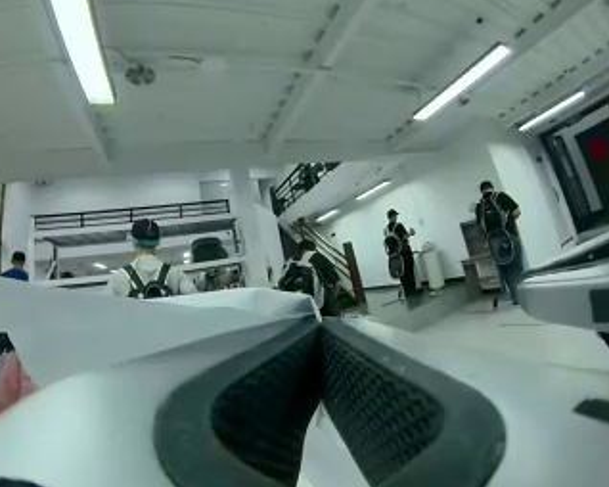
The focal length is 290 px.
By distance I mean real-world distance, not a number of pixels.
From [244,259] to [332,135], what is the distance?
6.693 feet

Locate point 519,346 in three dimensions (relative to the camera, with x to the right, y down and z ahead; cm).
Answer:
(199.2, 105.3, 236.0)

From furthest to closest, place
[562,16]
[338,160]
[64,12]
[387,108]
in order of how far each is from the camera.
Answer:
1. [338,160]
2. [387,108]
3. [562,16]
4. [64,12]

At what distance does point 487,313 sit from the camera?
11.531ft

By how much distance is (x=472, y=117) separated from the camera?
384.1 centimetres

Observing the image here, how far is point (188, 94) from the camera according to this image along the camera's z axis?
2.22m

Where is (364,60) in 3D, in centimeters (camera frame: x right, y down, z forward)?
(54.2, -161.0, 219.3)

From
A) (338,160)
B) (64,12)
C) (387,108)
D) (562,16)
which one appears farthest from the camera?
(338,160)

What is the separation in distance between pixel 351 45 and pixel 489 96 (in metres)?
2.56

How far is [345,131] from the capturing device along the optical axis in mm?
3564

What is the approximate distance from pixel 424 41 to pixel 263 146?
2193mm

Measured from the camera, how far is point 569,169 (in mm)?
4699

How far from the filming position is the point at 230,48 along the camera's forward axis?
1.79 metres

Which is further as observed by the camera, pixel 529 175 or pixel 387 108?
pixel 529 175

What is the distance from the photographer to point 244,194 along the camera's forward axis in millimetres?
3225

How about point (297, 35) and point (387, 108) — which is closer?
point (297, 35)

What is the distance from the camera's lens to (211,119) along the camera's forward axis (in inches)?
106.02

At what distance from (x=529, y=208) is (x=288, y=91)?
425.2 cm

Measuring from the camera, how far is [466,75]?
6.606 feet

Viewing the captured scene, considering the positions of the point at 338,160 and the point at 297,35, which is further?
the point at 338,160

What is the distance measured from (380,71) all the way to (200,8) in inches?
69.32

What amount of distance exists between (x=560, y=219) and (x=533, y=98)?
7.959 ft

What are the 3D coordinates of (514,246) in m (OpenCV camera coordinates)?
(2.606, 0.135, 3.174)
